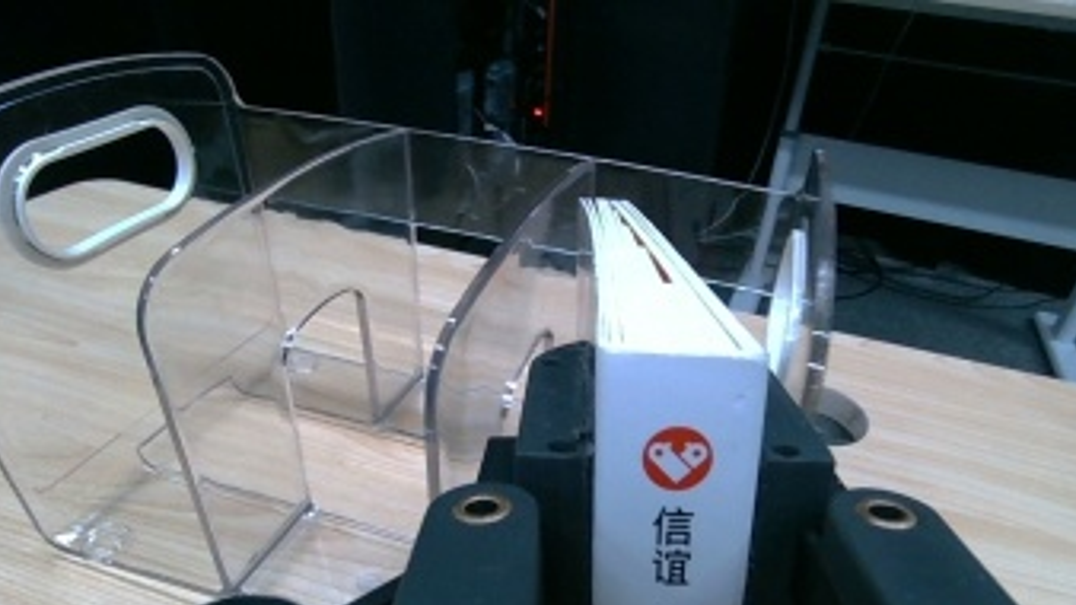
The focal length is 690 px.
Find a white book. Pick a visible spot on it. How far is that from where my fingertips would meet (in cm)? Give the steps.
Where the fingertips would meet: at (642, 422), depth ~ 11.2 cm
White book: at (679, 361), depth ~ 6.9 cm
Ahead = object depth - fingertip depth = 6.9 - 11.2 = -4.3 cm
Right of the fingertips ~ 0.0 cm
Down from the fingertips ~ -0.9 cm
Distance = sqrt(ahead**2 + right**2 + down**2) = sqrt((-4.3)**2 + 0.0**2 + (-0.9)**2) = 4.4 cm
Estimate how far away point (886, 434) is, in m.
0.338
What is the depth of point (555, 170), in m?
0.266
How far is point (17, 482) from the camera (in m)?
0.231
